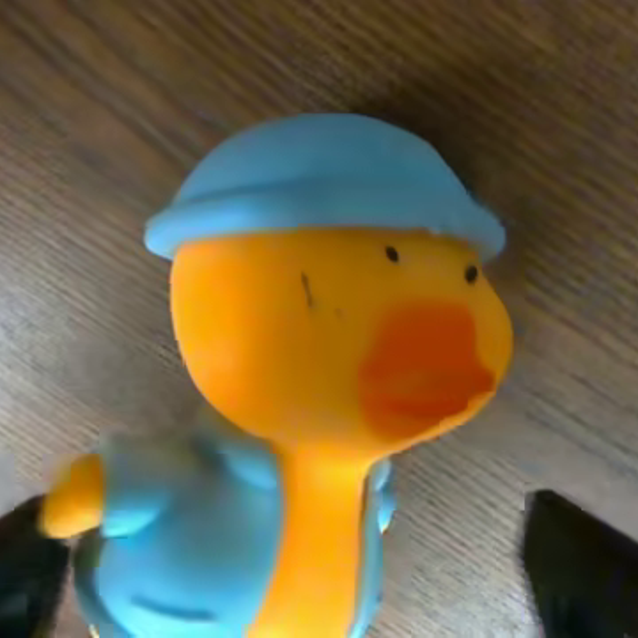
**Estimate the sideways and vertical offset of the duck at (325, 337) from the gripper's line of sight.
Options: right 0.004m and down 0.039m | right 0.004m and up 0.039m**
right 0.004m and up 0.039m

